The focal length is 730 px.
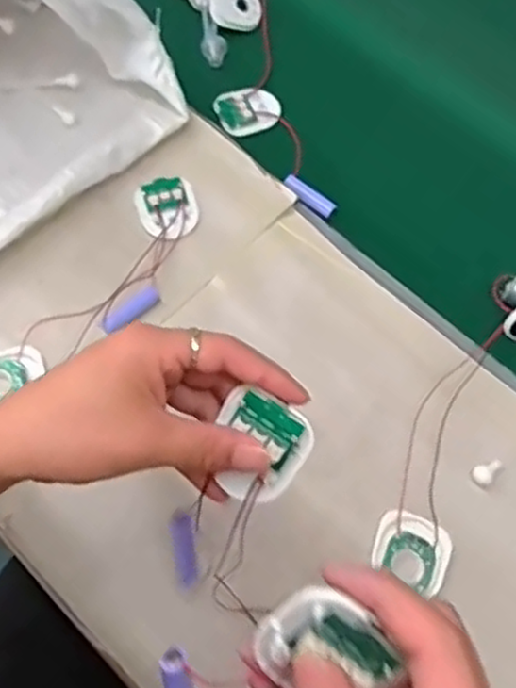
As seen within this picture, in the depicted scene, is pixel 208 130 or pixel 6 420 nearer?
pixel 6 420

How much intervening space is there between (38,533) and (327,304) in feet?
0.919

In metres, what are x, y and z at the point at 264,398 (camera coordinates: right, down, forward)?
(0.003, 0.026, 0.368)

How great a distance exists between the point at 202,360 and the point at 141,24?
36.9cm

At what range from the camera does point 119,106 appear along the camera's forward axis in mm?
643

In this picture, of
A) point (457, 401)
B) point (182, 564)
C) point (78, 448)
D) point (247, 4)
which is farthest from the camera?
point (247, 4)

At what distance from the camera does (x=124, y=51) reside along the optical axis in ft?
1.971

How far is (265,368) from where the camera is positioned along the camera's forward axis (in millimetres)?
358

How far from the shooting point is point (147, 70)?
607 millimetres

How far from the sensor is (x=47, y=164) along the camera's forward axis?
2.100 feet

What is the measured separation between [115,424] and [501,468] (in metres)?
0.314

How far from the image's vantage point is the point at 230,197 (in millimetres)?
612

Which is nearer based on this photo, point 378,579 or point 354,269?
point 378,579

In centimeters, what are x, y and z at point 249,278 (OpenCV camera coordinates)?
(-0.8, -5.4, 59.4)

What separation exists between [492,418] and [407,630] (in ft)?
1.018

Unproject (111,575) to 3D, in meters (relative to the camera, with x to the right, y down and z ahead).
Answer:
(-0.098, 0.153, 0.490)

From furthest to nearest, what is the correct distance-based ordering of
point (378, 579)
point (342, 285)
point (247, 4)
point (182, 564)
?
point (247, 4), point (342, 285), point (182, 564), point (378, 579)

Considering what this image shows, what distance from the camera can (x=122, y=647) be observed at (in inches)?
18.63

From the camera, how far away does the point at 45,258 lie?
1.977ft

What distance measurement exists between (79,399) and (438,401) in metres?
0.292

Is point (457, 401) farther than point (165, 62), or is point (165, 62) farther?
point (165, 62)

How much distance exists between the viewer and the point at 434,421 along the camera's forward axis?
20.92 inches

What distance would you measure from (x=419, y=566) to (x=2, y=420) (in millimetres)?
303
